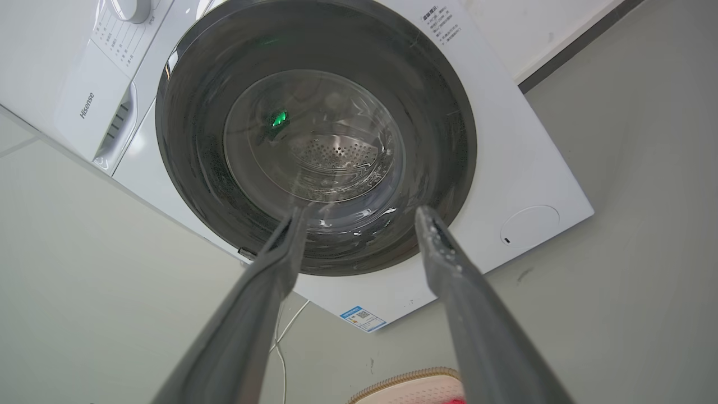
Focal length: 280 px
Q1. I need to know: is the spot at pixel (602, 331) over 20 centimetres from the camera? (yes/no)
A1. Yes.

